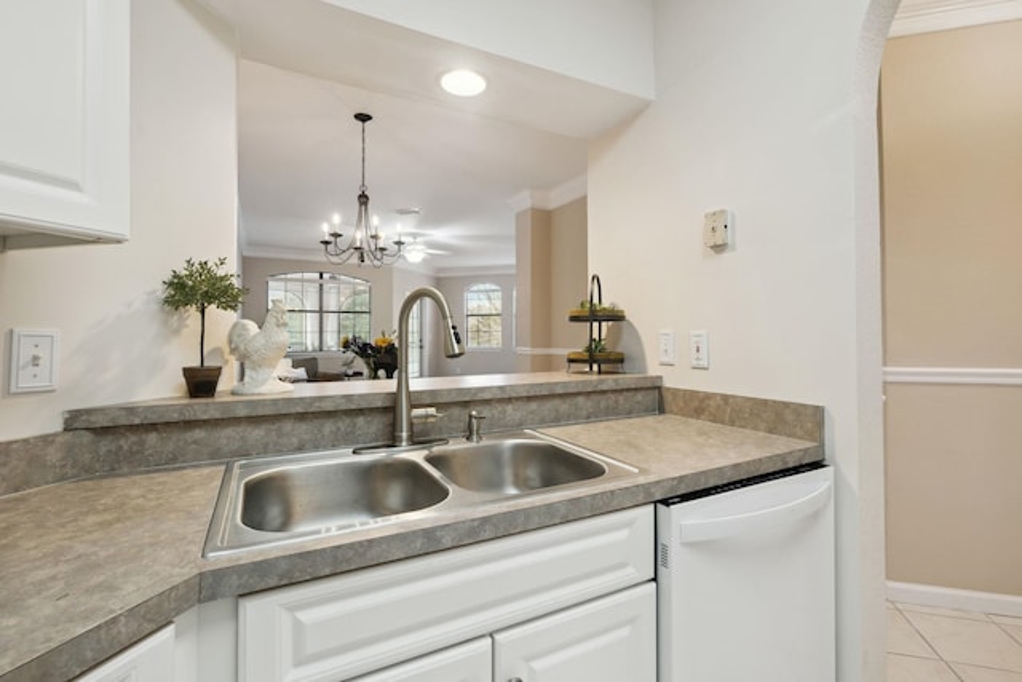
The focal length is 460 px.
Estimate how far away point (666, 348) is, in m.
1.763
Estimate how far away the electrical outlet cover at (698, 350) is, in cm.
162.7
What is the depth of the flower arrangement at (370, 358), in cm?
283.0
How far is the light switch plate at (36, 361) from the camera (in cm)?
95.1
